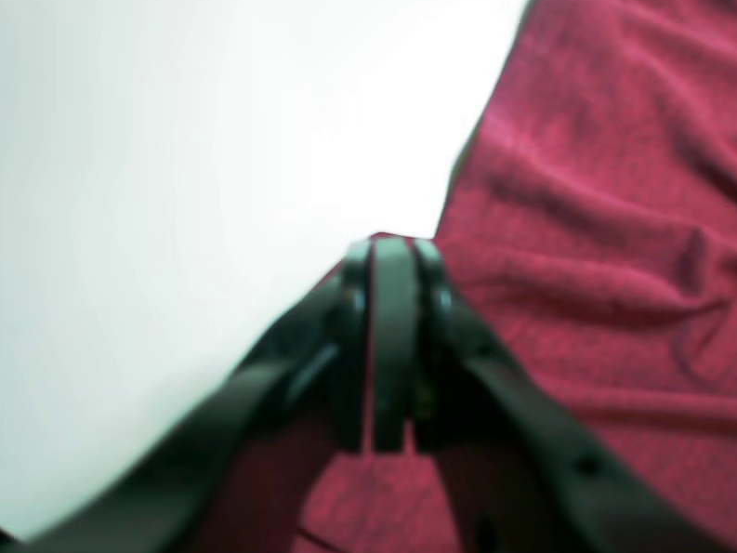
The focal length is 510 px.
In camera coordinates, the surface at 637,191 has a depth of 20.2 cm.
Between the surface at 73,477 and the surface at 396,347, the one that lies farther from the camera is the surface at 73,477.
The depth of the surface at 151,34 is 19.1 cm.
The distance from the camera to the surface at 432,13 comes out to 20.5 cm.
